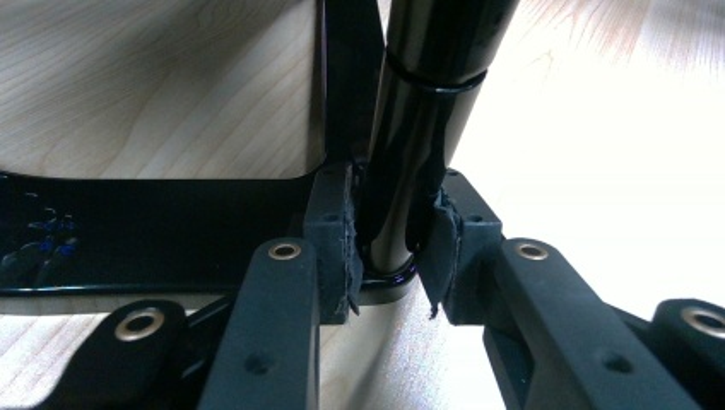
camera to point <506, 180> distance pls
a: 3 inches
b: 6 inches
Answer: b
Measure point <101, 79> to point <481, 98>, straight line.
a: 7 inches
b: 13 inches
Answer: a
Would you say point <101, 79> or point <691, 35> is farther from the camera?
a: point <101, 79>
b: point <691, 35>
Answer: b
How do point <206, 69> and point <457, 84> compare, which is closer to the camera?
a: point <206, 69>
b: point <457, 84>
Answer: b
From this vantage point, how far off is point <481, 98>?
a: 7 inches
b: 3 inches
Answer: a
